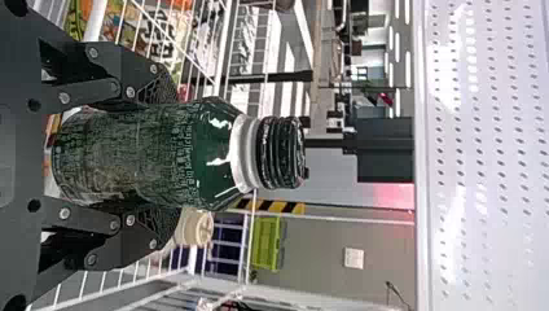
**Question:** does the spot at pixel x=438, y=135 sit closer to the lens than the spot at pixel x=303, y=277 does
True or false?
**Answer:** true

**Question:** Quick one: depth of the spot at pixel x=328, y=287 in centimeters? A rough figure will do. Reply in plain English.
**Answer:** Roughly 192 centimetres from the viewpoint.

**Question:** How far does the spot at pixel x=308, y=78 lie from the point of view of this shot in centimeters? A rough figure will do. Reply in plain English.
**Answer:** I'd estimate 177 centimetres.

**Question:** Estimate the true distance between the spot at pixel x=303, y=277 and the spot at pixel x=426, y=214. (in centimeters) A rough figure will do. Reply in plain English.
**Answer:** About 178 centimetres.

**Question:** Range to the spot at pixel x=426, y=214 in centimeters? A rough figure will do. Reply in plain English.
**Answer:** I'd estimate 39 centimetres.

